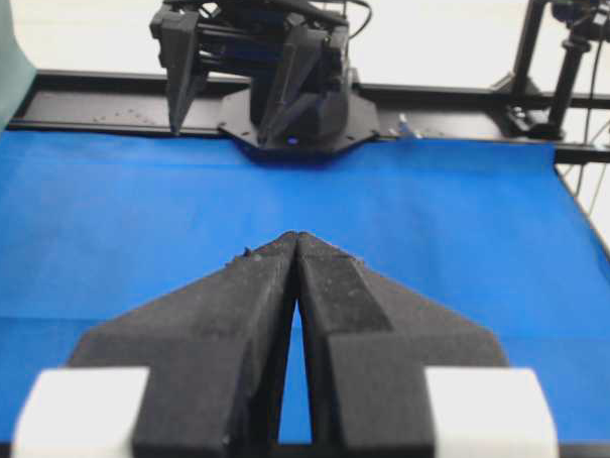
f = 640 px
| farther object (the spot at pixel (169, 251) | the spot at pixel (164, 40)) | spot at pixel (169, 251) |
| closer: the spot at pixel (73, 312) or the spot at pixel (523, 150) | spot at pixel (73, 312) |
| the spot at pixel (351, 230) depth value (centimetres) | 62 |
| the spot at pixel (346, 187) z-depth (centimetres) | 68 |
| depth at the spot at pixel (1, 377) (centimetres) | 45 |
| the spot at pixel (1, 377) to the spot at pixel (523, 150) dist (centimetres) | 60 |
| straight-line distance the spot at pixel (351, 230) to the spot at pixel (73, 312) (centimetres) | 27 |
